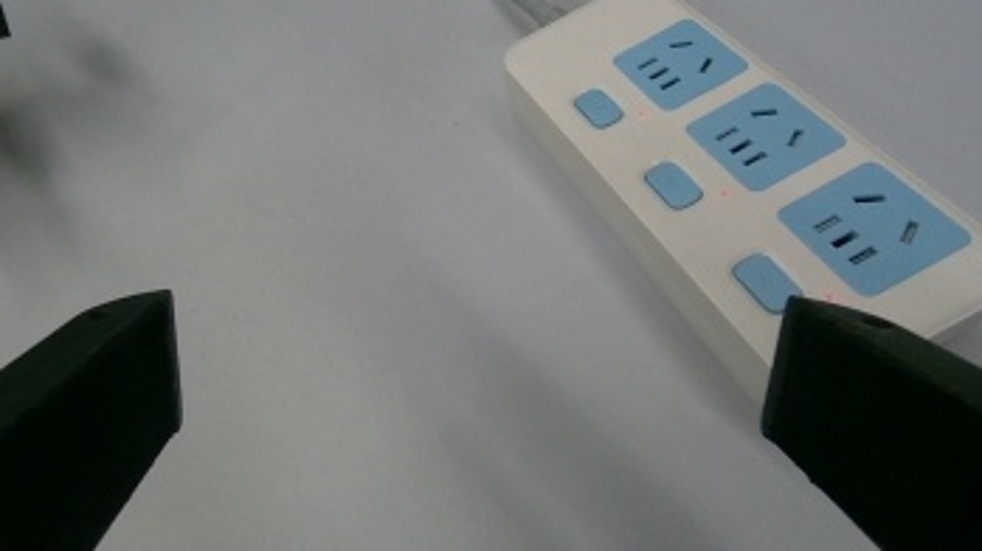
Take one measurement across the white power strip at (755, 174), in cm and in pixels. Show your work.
Actual size ≈ 7.4 cm
Endpoints: (645, 265), (830, 113)
Size in pixels = √((830 − 645)² + (265 − 113)²) = 239 px
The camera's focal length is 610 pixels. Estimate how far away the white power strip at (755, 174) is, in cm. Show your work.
Distance = focal length × actual size ÷ size in pixels = 610 × 7.4 ÷ 239 = 18.9 cm
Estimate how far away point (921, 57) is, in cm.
22.2
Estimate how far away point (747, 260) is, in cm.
17.5
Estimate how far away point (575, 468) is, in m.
0.184
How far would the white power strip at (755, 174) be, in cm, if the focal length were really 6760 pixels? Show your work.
Distance = focal length × actual size ÷ size in pixels = 6760 × 7.4 ÷ 239 = 209.3 cm
